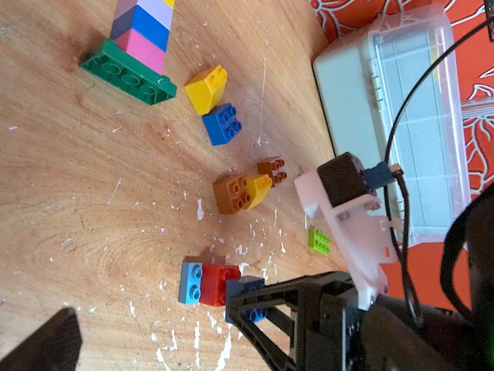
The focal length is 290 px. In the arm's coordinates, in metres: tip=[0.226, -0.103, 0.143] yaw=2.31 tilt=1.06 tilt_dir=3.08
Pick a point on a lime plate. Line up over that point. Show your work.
Lime plate: at (319, 240)
Spot straight below the gripper: (50, 273)
Gap right in the picture ≈ 0.413 m
Gap up in the picture ≈ -0.009 m (as if seen from straight overhead; perspective puts the point's pixel above the landing spot)
Picture right, in the arm's axes = (cos(yaw), sin(yaw)) = (cos(2.31), sin(2.31)) = (-0.674, 0.739)
Picture up, in the arm's axes = (-sin(yaw), cos(yaw)) = (-0.739, -0.674)
Move = gap right × picture right + gap up × picture up = 0.413 × (-0.674, 0.739) + (-0.009) × (-0.739, -0.674) = (-0.272, 0.311) m
Goal = tip + move = (0.226, -0.103) + (-0.272, 0.311) = (-0.046, 0.208) m
Distance to move = √((-0.272)² + 0.311²) = 0.413 m
Lined up to begin with (within 0.02 m)? 0.413 ≥ 0.02, so no
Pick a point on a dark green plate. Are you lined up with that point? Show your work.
Dark green plate: at (128, 74)
Spot straight below the gripper: (50, 273)
Gap right in the picture ≈ 0.032 m
Gap up in the picture ≈ 0.125 m
Picture right, in the arm's axes = (cos(yaw), sin(yaw)) = (cos(2.31), sin(2.31)) = (-0.674, 0.739)
Picture up, in the arm's axes = (-sin(yaw), cos(yaw)) = (-0.739, -0.674)
Move = gap right × picture right + gap up × picture up = 0.032 × (-0.674, 0.739) + 0.125 × (-0.739, -0.674) = (-0.114, -0.061) m
Goal = tip + move = (0.226, -0.103) + (-0.114, -0.061) = (0.112, -0.164) m
Distance to move = √((-0.114)² + (-0.061)²) = 0.129 m
Lined up (within 0.02 m)? 0.129 ≥ 0.02, so no
